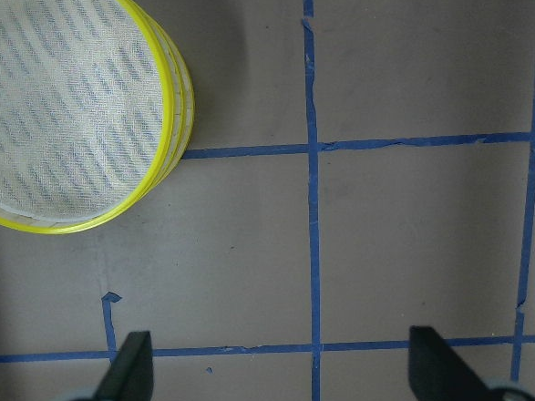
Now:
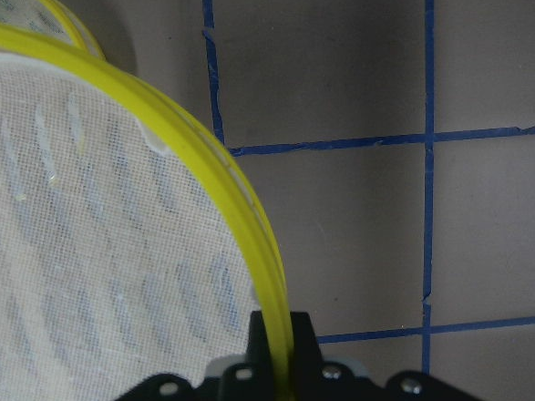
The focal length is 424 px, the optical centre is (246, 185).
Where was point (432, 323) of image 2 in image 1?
[524, 332]
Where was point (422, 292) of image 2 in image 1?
[516, 299]
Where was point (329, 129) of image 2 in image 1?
[428, 125]
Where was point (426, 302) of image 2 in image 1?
[519, 310]
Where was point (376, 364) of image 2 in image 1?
hidden
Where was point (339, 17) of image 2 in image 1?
[446, 7]
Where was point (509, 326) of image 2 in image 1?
out of view
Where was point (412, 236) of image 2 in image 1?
[509, 240]
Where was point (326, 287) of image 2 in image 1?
[415, 290]
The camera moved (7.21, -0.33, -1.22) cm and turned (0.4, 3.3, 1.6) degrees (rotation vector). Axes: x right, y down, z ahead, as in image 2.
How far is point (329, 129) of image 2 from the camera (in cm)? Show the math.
In image 1: (428, 125)
Lens distortion: small
Corrected for the turn = (428, 125) rotated by (-0.4, -3.3, -1.6) degrees = (398, 125)
Shift in x = 398 − 329 = 69 px
Pixels from centre = 398 − 246 = 152 px
Depth = (focal length × move right − pixels from centre × move ahead) / shift = (424 × 7.21 − 152 × (-1.22)) / 69 = (3057.04 − (-185.44)) / 69 = 3242.48 / 69 = 47.0 cm
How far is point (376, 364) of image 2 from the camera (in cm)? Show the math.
In image 1: hidden, so can't triangulate
Estimated depth ≈ 52.6 cm
